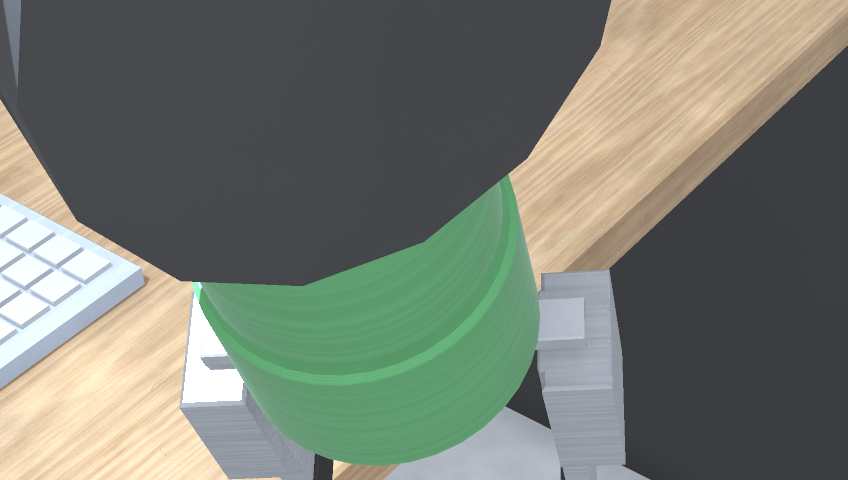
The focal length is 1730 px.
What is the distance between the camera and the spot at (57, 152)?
About 247mm.
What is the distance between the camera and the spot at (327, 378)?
About 384mm.
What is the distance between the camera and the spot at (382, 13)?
About 262mm.
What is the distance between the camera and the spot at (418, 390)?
About 392mm.
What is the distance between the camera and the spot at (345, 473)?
About 709mm.
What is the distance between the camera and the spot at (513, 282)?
About 397mm.
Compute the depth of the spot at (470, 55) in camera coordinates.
About 275mm.
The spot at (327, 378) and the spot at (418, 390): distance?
About 22mm.
